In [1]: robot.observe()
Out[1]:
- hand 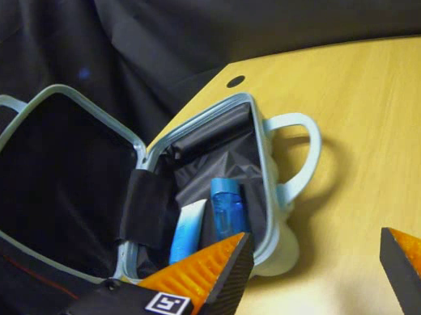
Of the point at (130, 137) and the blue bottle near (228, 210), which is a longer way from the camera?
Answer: The point at (130, 137)
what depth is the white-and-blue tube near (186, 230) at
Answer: Roughly 34.6 centimeters
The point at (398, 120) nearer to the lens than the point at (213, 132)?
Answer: Yep
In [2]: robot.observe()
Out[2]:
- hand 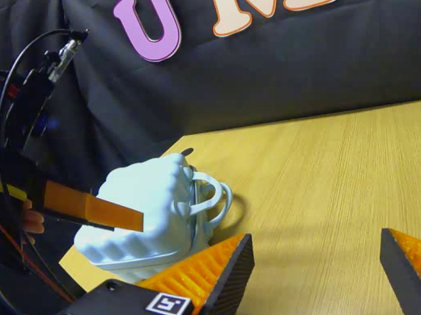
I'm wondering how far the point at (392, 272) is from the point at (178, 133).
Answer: Roughly 97.6 centimeters
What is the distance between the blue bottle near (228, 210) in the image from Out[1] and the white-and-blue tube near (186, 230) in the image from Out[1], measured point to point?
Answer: Roughly 7.8 centimeters
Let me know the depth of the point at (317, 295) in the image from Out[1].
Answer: Roughly 21.6 centimeters
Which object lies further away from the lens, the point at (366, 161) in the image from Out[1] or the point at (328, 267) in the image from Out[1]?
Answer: The point at (366, 161) in the image from Out[1]
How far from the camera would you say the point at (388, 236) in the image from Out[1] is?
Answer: Roughly 11.5 centimeters
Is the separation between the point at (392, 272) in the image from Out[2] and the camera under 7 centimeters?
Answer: Nope
